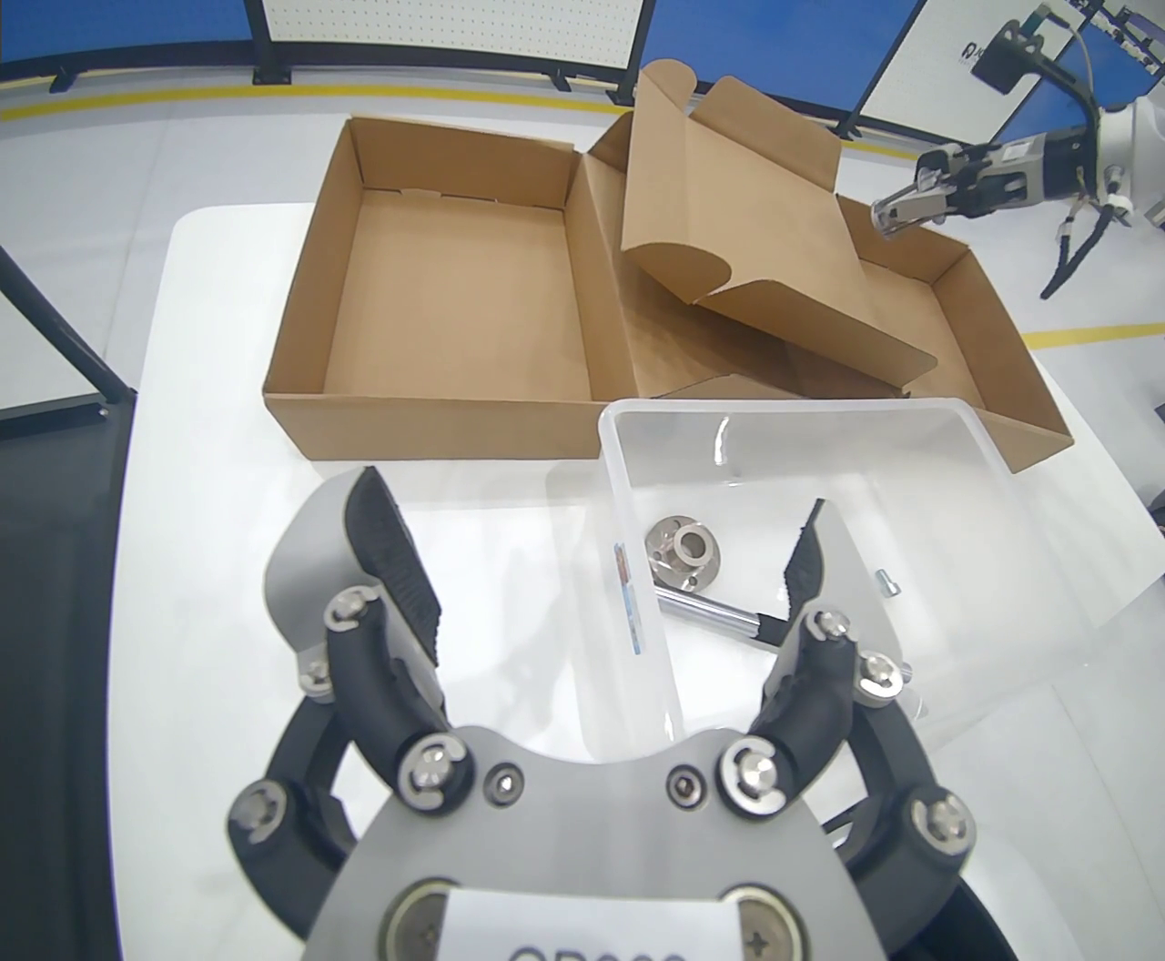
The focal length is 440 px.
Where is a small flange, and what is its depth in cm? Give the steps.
Position in the image: (683, 548)
Endpoints: (683, 516), (683, 591)
Apparent span = 591 − 516 = 75 px
True span ≈ 5.3 cm
Depth = focal length × true span / apparent span = 440 × 5.3 / 75 = 31.1 cm
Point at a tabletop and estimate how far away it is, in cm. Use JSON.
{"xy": [209, 362], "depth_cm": 31.8}
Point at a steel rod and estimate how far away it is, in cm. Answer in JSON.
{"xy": [719, 621], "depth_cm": 30.3}
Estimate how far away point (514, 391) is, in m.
0.360
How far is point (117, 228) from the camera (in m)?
1.090
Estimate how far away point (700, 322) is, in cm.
35.4
